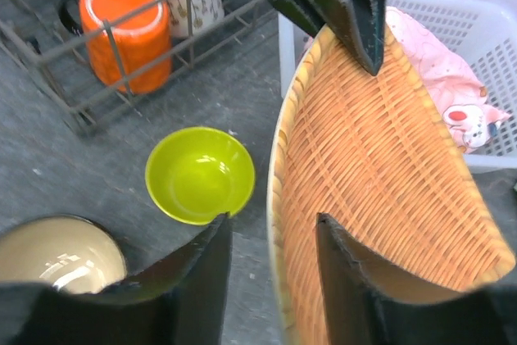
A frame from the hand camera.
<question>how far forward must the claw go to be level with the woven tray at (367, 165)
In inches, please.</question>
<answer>3.0</answer>
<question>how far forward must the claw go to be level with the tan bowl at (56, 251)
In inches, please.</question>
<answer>3.1</answer>
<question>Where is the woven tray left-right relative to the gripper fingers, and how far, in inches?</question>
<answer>2.4 to the right</answer>
